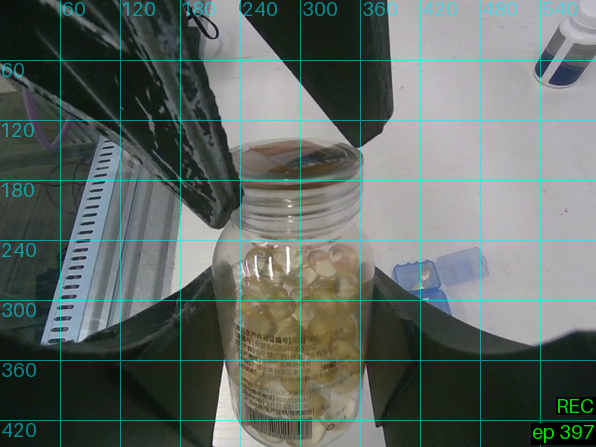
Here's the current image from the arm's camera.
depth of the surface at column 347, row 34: 9.9 cm
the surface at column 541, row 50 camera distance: 47.9 cm
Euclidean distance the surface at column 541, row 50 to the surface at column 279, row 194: 56.1 cm
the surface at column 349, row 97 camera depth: 10.9 cm
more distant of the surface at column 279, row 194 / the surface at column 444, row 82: the surface at column 444, row 82
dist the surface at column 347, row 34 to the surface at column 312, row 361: 9.2 cm
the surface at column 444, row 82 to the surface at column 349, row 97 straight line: 42.3 cm
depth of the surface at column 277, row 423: 11.6 cm
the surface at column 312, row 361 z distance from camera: 10.4 cm
